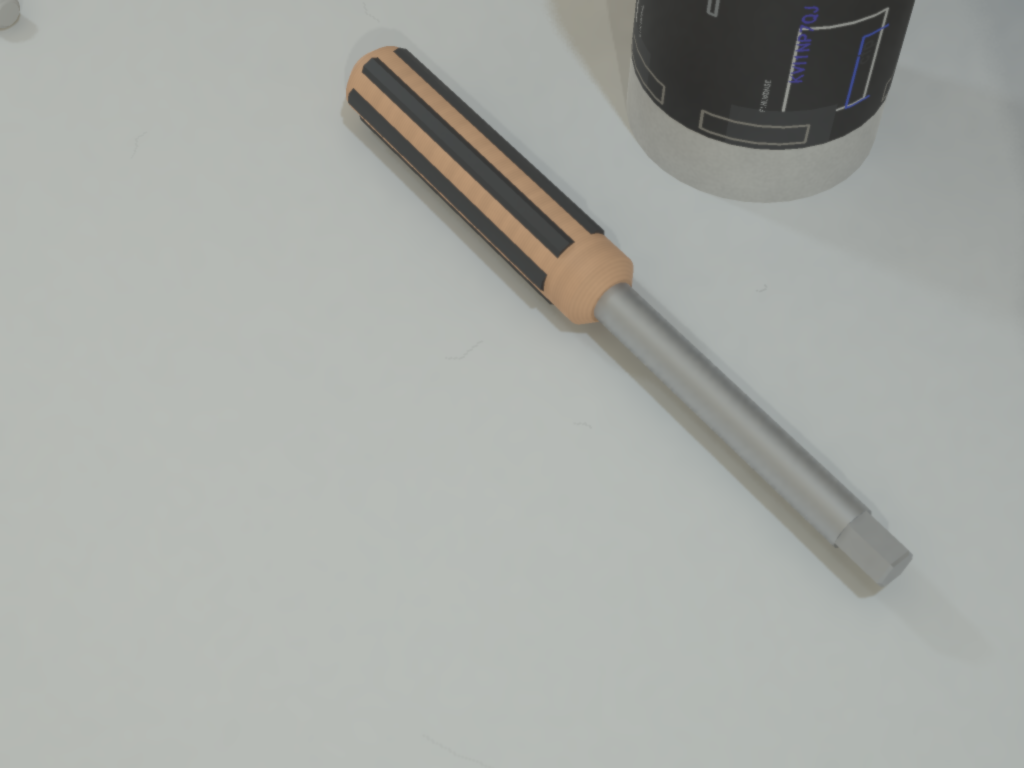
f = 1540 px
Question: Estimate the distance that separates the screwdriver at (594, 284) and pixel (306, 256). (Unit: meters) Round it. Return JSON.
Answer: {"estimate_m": 0.06}

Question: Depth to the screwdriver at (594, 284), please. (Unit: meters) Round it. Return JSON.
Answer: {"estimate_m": 0.28}

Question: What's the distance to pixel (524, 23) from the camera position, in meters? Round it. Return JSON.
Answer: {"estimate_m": 0.34}

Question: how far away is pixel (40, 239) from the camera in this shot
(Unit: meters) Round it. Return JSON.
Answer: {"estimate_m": 0.30}

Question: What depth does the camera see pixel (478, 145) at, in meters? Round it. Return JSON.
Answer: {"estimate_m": 0.30}

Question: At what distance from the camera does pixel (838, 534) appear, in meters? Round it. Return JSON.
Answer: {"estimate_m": 0.25}

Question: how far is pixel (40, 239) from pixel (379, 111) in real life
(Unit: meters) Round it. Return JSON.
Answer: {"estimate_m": 0.07}

